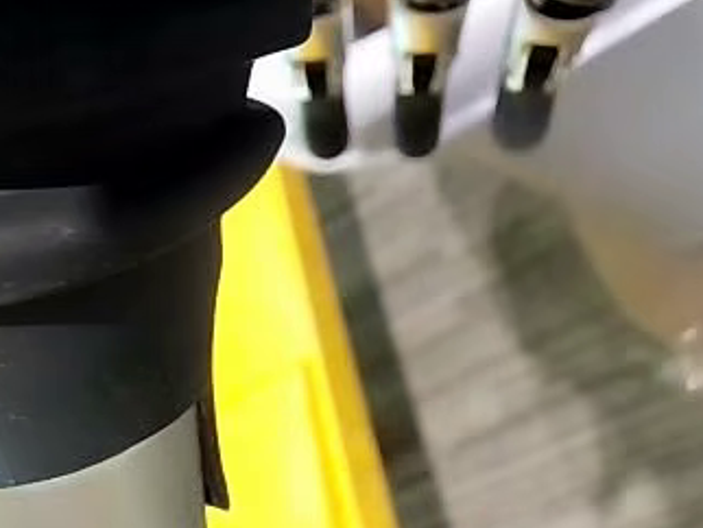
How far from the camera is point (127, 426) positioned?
70 millimetres

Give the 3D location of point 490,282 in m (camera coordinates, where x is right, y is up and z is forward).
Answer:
(0.133, -0.016, 0.641)

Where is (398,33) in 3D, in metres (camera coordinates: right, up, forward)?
(0.011, 0.054, 0.153)

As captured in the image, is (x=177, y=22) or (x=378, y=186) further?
(x=378, y=186)

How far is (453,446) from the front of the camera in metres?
0.63

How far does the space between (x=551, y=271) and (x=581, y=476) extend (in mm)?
174

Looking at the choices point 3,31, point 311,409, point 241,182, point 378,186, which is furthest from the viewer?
point 378,186

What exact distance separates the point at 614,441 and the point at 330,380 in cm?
24.1

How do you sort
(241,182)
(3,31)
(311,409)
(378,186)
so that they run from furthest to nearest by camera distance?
1. (378,186)
2. (311,409)
3. (241,182)
4. (3,31)

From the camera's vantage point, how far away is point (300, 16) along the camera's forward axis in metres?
0.07

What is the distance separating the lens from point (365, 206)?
29.14 inches

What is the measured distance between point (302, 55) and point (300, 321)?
391mm

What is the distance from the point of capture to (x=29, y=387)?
0.06m

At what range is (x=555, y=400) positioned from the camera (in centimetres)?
58.8

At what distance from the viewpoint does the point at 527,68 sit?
150mm

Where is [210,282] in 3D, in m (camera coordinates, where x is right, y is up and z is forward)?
(-0.016, -0.002, 0.075)

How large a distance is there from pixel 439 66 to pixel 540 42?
2.7cm

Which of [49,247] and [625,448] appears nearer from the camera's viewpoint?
[49,247]

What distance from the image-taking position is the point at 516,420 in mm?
603

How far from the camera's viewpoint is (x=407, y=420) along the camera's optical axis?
25.96 inches

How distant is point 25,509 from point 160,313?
1.02 inches

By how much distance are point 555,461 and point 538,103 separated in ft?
1.59

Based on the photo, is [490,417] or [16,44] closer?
[16,44]
